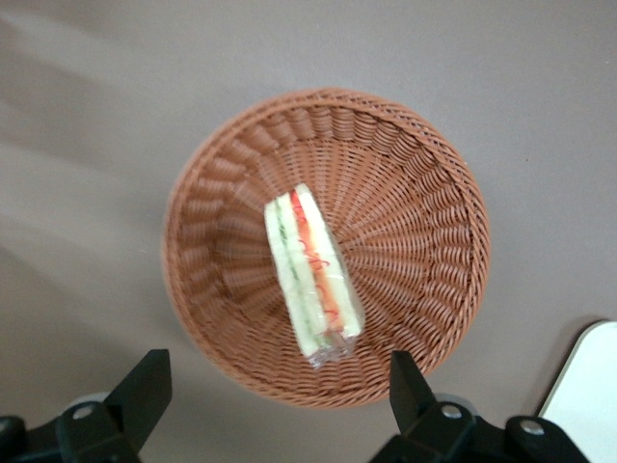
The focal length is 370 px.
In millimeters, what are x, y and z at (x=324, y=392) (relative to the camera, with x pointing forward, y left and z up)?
(366, -13, -153)

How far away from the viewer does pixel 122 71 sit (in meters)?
0.365

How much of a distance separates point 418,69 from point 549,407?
0.387 meters

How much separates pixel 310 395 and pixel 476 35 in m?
0.380

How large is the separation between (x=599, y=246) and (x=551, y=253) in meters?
0.048

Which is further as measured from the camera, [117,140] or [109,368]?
[109,368]

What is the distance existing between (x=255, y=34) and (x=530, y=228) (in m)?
0.336

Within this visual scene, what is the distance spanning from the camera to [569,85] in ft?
1.176

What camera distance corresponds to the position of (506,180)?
375 millimetres

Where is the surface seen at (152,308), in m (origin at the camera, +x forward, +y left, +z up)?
(0.405, 0.172, -0.078)

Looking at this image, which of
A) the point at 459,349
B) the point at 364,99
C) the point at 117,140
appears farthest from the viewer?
the point at 459,349

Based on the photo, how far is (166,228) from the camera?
335 millimetres

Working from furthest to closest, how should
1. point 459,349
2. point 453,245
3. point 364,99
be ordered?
1. point 459,349
2. point 453,245
3. point 364,99

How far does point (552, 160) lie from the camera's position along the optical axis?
0.371 m

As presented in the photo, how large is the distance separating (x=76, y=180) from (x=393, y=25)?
13.87 inches

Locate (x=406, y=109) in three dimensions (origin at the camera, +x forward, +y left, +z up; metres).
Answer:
(0.311, -0.079, 0.106)

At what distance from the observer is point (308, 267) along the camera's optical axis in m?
0.298

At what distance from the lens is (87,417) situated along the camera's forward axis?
0.334 ft

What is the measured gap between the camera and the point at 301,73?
1.187 ft

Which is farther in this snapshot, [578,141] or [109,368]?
[109,368]

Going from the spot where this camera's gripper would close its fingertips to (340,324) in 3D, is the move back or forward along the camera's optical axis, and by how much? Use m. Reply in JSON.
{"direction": "forward", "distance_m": 0.110}

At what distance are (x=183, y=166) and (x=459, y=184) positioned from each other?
0.264m

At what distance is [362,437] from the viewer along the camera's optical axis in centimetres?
42.6

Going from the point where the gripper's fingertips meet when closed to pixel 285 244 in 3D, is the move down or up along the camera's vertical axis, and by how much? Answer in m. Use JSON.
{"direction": "up", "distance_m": 0.046}

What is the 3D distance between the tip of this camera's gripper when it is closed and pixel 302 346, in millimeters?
113

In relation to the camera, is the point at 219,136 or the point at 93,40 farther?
the point at 93,40

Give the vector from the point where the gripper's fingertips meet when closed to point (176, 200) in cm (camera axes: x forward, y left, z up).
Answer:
(16.7, 10.7, 8.5)
